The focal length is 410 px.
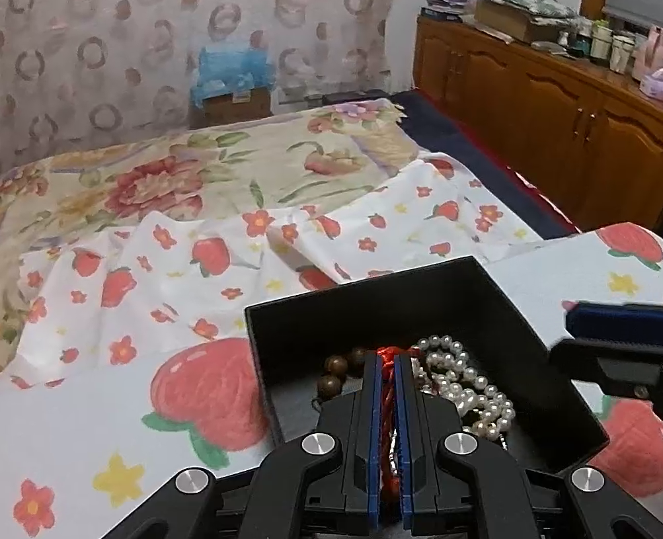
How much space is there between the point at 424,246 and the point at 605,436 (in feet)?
1.818

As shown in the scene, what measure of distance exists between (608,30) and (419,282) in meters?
1.739

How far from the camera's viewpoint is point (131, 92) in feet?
5.206

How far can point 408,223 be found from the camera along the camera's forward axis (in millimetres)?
764

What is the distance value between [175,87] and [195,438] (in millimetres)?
1866

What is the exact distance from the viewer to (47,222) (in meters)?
0.819

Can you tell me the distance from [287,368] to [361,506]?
15.4 cm

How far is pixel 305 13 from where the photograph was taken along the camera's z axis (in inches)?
64.81

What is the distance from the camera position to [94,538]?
15.1 cm

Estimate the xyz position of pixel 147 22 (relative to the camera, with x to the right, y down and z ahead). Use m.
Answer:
(-0.852, -1.064, 1.418)

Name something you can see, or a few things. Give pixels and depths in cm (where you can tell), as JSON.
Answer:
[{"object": "black box", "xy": [521, 334], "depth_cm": 18.5}, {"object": "red cord", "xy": [387, 395]}]

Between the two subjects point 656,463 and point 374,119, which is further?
point 374,119

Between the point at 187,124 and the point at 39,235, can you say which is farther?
the point at 187,124

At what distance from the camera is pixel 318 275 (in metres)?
0.641

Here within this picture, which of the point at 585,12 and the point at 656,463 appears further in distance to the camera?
the point at 585,12

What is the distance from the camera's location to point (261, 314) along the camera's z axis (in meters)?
0.194

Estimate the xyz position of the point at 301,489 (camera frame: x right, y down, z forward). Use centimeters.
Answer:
(-0.7, 4.1, 6.8)

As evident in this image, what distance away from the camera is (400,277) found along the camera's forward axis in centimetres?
20.8
